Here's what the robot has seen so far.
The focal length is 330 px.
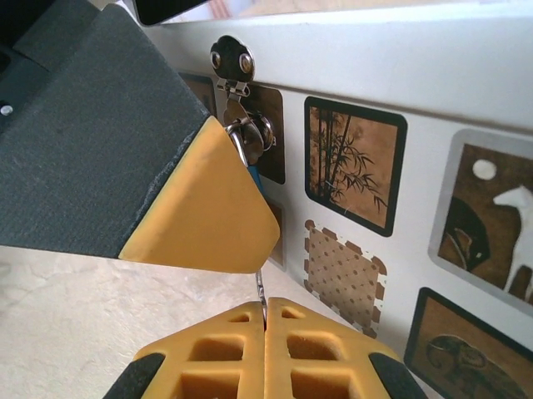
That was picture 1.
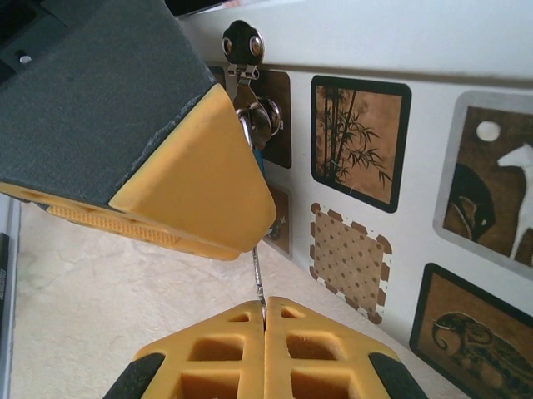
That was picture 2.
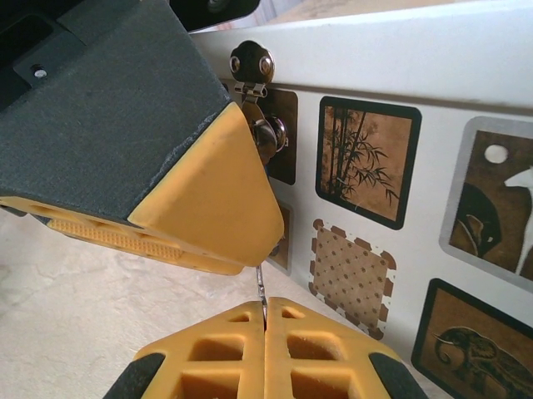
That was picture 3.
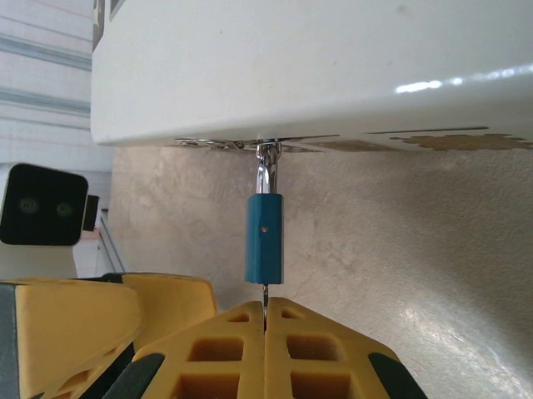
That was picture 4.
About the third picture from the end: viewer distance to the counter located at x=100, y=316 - 259 mm
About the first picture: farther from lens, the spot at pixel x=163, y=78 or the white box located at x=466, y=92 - The spot at pixel x=163, y=78
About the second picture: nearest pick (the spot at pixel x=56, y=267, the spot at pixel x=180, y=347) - The spot at pixel x=180, y=347
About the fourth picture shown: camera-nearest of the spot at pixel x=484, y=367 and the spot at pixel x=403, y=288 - The spot at pixel x=484, y=367
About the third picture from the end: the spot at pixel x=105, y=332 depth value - 246 mm
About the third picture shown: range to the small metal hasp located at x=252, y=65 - 97 mm
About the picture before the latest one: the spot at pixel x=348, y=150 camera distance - 81 mm
